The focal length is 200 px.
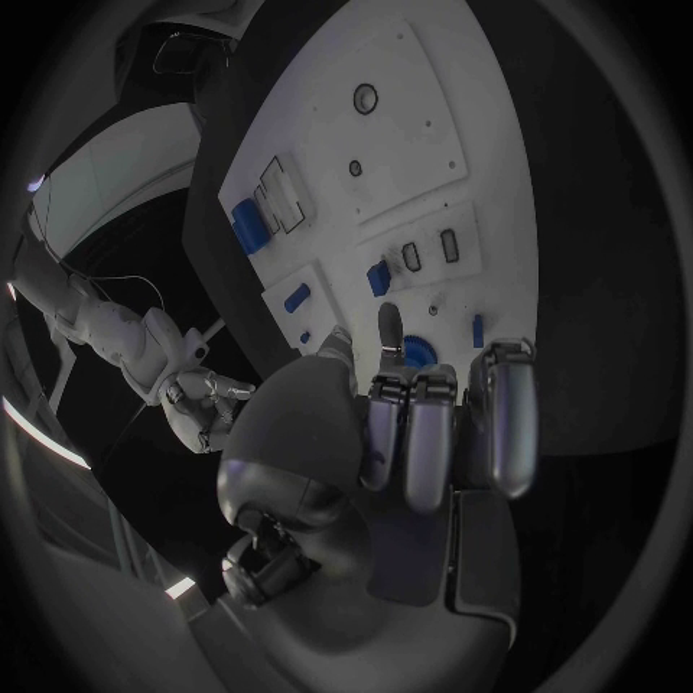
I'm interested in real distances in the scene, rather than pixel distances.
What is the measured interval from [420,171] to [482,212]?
0.057 m

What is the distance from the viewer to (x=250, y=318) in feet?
1.412

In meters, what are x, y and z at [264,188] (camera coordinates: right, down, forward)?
(-0.100, -0.152, 0.191)

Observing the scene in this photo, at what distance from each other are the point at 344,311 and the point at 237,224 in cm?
18.0

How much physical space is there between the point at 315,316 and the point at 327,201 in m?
0.128

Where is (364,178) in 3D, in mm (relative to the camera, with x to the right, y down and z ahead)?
(14, -121, 149)

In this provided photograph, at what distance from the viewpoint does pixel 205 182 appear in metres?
0.268

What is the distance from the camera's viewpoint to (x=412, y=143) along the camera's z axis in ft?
0.378

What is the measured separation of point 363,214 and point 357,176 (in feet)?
0.096

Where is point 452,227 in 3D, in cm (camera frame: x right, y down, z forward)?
(8.5, -7.9, 13.5)

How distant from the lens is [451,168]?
11.2 cm

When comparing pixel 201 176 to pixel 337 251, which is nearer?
pixel 337 251

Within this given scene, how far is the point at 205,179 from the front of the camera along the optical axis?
0.264m

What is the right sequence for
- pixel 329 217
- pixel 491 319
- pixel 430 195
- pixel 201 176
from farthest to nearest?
pixel 201 176, pixel 329 217, pixel 491 319, pixel 430 195

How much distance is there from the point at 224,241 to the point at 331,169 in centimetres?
29.4

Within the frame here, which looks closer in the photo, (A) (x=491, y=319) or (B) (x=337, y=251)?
(A) (x=491, y=319)

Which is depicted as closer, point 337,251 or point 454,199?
point 454,199

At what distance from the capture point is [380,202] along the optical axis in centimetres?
15.5

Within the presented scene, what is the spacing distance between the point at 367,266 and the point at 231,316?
450 millimetres

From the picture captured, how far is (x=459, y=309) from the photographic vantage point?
0.176 meters

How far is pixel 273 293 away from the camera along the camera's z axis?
0.980ft

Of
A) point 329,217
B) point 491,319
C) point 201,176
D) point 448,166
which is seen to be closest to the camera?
point 448,166

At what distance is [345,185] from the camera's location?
0.161 meters
